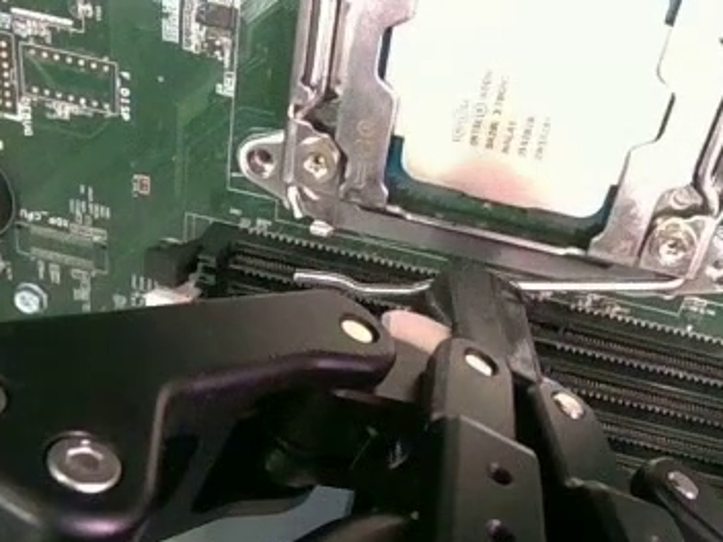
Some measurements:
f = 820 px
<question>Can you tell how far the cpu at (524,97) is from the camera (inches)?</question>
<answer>5.7 in</answer>
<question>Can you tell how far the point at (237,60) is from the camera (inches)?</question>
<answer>6.3 in</answer>
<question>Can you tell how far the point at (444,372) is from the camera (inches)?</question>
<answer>4.3 in</answer>
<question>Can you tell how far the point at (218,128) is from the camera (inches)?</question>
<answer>6.6 in</answer>
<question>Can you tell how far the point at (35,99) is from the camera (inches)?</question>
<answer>6.8 in</answer>
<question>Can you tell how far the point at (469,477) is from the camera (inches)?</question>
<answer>3.4 in</answer>
